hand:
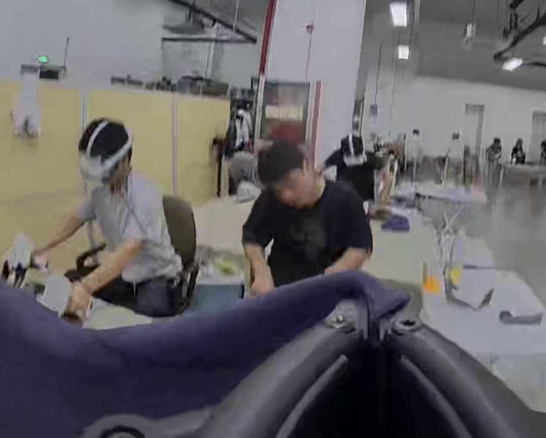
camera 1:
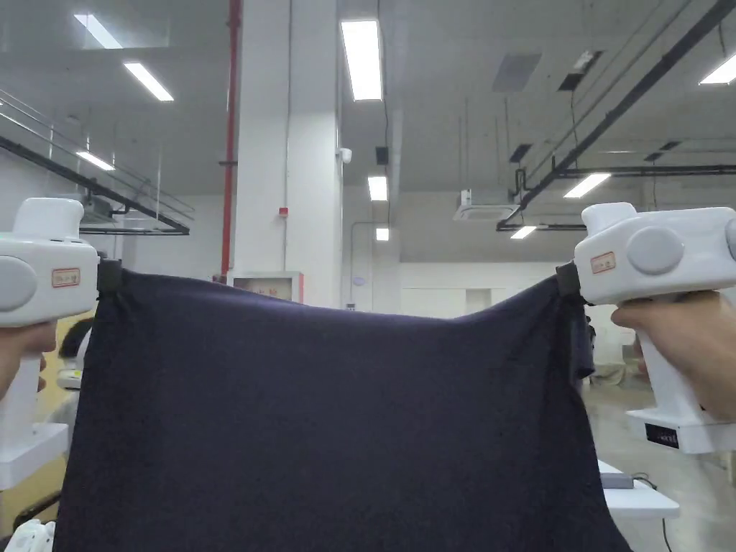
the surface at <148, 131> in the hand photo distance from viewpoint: 2.9 m
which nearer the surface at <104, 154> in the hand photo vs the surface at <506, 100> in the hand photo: the surface at <104, 154> in the hand photo
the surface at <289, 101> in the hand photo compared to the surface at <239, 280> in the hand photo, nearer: the surface at <239, 280> in the hand photo
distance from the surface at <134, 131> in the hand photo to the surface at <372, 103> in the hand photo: 7.1 m
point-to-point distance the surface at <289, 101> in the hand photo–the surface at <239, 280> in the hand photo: 2.4 m
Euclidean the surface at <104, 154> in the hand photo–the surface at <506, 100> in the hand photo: 9.2 m
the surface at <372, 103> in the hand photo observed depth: 8.4 m
